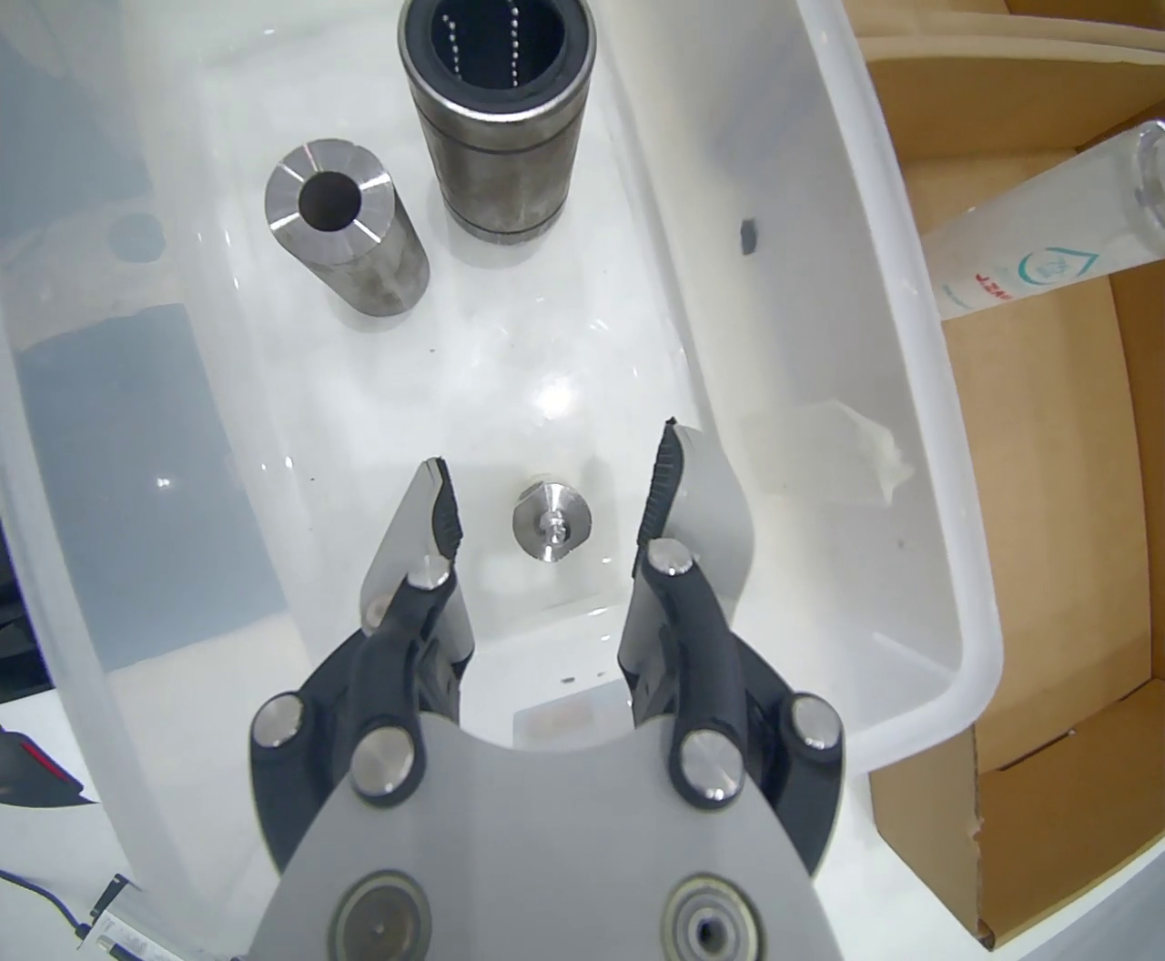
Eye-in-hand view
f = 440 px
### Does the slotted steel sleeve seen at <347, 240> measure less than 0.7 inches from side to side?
no

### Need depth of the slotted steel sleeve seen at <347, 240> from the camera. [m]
0.126 metres

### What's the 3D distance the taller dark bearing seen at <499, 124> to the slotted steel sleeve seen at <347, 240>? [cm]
5.5 centimetres

